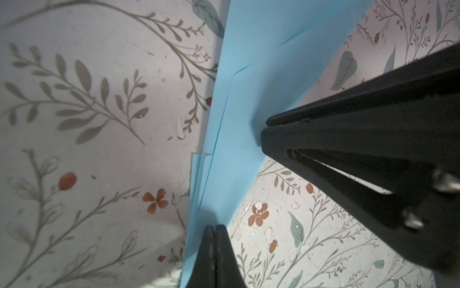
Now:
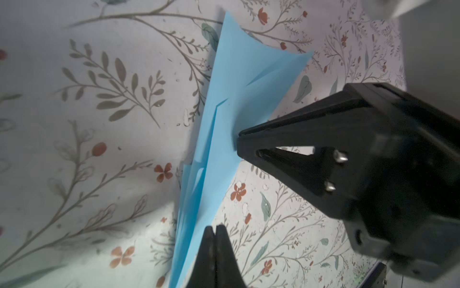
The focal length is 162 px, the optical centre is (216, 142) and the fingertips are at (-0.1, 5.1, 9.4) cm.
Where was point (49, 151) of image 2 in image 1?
[3, 190]
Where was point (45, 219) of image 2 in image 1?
[10, 271]
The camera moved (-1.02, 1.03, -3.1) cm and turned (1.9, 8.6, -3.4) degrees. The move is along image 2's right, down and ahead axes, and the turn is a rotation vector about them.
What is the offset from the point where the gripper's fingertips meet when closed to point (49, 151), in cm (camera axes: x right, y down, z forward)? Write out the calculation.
In image 1: (3, 190)
Lens distortion: small
Corrected for the turn = (3, 190) rotated by (-1.9, -8.6, 3.4) degrees = (-87, 192)
Shift in x = -87 - 49 = -136 px
Pixels from centre = -87 - 216 = -303 px
Depth = (focal length * move right - pixels from centre * move ahead) / shift = (162 * (-1.02) - (-303) * (-3.1)) / (-136) = (-165.24 - 939.3) / (-136) = -1104.54 / (-136) = 8.1 cm
Right of the camera = (x - centre x) * depth / focal length = (49 - 216) * 8.1 / 162 = -8.3 cm
Down from the camera = (y - centre y) * depth / focal length = (151 - 142) * 8.1 / 162 = 0.4 cm
From the fingertips = (right, down, depth) - fingertips = (-8.3, 0.4, 8.1) - (-0.1, 5.1, 9.4) = (-8.2, -4.7, -1.3) cm
Between the fingers? no
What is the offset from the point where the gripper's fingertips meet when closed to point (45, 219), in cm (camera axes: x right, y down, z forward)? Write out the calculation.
In image 1: (10, 271)
Lens distortion: small
Corrected for the turn = (10, 271) rotated by (-1.9, -8.6, 3.4) degrees = (-89, 299)
Shift in x = -89 - 45 = -134 px
Pixels from centre = -89 - 216 = -305 px
Depth = (focal length * move right - pixels from centre * move ahead) / shift = (162 * (-1.02) - (-305) * (-3.1)) / (-134) = (-165.24 - 945.5) / (-134) = -1110.74 / (-134) = 8.3 cm
Right of the camera: about -8.8 cm
Down from the camera: about 3.7 cm
From the fingertips = (right, down, depth) - fingertips = (-8.8, 3.7, 8.3) - (-0.1, 5.1, 9.4) = (-8.7, -1.4, -1.1) cm
Between the fingers? no
